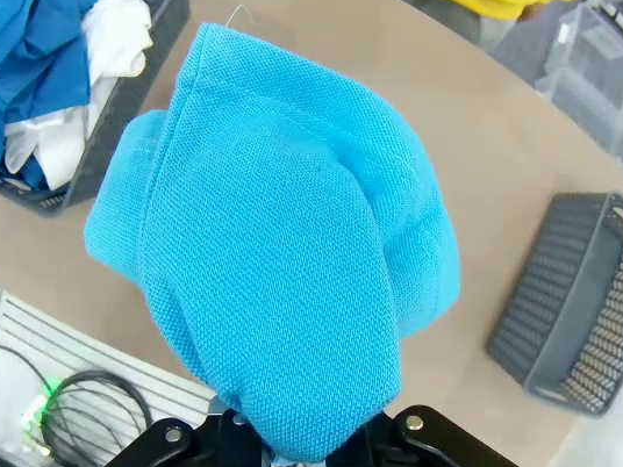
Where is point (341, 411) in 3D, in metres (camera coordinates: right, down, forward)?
(0.007, 0.041, 0.091)

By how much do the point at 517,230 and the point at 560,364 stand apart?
0.875 ft

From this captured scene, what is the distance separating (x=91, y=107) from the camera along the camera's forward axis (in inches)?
14.84

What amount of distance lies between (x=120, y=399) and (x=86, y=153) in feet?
1.62

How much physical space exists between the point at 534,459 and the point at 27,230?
3.085 ft

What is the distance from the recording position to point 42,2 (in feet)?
0.92

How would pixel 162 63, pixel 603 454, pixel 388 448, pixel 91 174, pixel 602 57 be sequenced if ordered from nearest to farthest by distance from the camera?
pixel 388 448
pixel 91 174
pixel 162 63
pixel 603 454
pixel 602 57

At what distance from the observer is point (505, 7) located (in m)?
0.58

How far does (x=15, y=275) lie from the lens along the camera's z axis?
0.49 m

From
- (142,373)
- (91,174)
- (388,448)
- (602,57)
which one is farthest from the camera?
(602,57)

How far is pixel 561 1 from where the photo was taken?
56.68 inches

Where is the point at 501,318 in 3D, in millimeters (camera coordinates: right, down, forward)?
(287, 127, 585)

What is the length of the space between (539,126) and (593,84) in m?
1.36

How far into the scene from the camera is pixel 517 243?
57.8cm

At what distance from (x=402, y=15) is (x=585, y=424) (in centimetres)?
186.5

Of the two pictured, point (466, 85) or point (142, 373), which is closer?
point (466, 85)

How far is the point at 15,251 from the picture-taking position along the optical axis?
48.2 centimetres

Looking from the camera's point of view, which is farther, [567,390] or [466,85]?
[567,390]

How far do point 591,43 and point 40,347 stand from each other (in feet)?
7.19

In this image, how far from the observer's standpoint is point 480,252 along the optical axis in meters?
0.57

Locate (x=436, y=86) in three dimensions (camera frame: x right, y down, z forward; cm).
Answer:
(16.7, -20.0, 53.2)

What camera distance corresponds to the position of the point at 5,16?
0.25 metres

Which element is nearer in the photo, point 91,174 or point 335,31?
point 91,174
